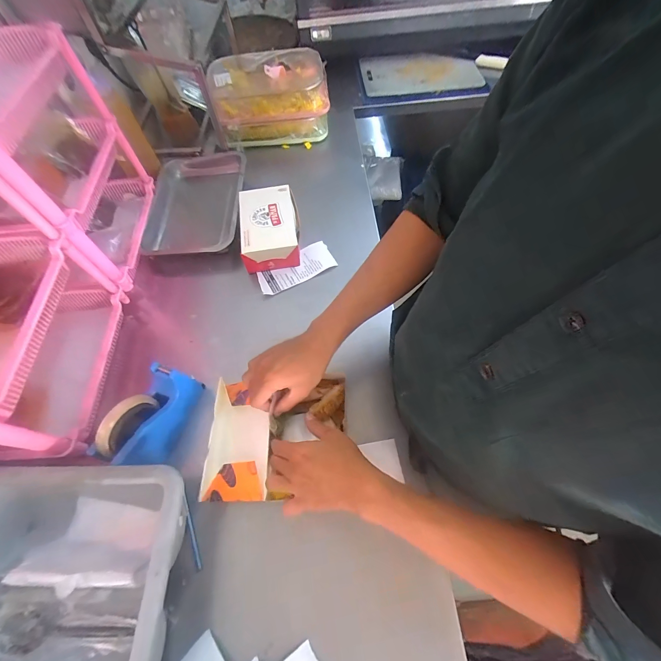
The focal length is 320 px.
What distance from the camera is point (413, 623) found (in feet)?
1.335

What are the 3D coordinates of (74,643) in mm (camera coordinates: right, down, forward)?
(-306, 374, 383)

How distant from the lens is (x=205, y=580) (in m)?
0.423

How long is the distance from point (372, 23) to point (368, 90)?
0.147 m

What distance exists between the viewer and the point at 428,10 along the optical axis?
0.864m

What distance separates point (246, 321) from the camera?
622mm

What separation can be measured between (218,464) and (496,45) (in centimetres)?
133.3

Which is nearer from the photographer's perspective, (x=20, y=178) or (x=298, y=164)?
(x=20, y=178)

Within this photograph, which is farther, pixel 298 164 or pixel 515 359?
pixel 298 164

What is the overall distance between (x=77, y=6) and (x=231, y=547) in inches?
34.82

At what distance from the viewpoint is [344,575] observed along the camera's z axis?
1.424ft

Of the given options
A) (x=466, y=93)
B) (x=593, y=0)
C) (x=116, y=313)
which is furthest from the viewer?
(x=466, y=93)

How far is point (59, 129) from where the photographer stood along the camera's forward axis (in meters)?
0.582

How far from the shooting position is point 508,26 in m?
0.927

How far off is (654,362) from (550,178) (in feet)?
0.347

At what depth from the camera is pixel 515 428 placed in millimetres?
222

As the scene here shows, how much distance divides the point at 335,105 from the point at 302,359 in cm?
93.4

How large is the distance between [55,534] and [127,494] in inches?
4.07

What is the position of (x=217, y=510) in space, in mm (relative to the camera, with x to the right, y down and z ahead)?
(-167, 267, 473)

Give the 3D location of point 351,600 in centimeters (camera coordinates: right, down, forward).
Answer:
(2.8, 35.3, 41.9)

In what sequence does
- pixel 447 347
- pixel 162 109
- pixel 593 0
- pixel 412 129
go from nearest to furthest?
1. pixel 593 0
2. pixel 447 347
3. pixel 162 109
4. pixel 412 129

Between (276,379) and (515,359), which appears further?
(276,379)

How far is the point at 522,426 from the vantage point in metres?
0.215
